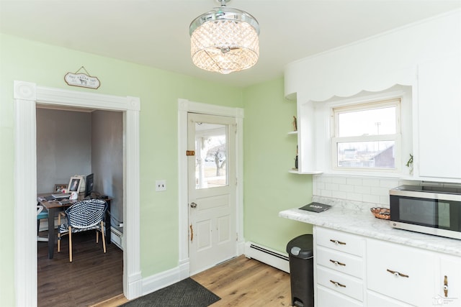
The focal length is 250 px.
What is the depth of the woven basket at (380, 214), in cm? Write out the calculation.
Edge pixels: (370, 211), (390, 213)
Real span ≈ 16.7 cm
Apparent span = √((390 - 370)² + (213 - 211)²) = 20 px
Depth = focal length × real span / apparent span = 250 × 16.7 / 20 = 208.8 cm
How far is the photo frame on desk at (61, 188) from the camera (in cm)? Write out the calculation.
Edge pixels: (53, 187), (67, 187)
Real span ≈ 26.8 cm
Apparent span = 67 - 53 = 14 px
Depth = focal length × real span / apparent span = 250 × 26.8 / 14 = 478.6 cm
